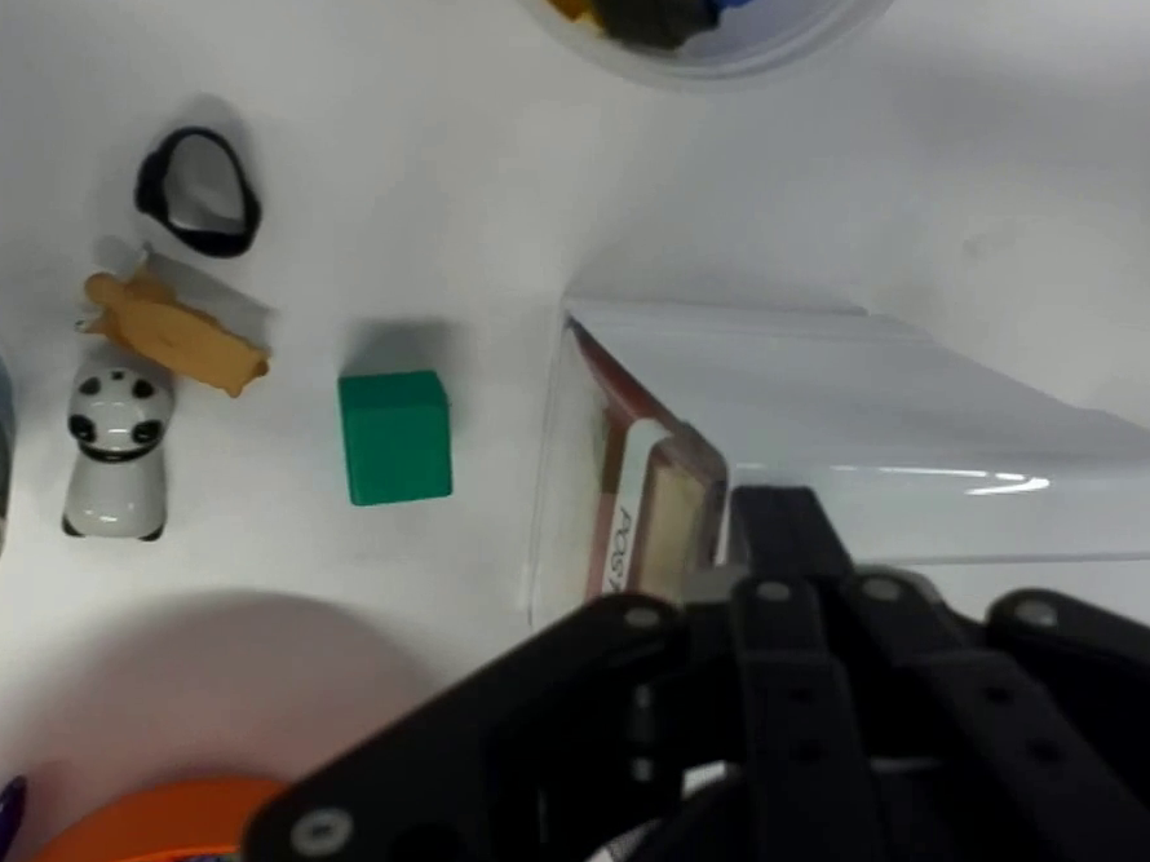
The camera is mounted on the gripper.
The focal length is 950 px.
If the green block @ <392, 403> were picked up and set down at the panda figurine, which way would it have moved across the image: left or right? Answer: Left.
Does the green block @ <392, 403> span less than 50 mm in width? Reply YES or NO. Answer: YES.
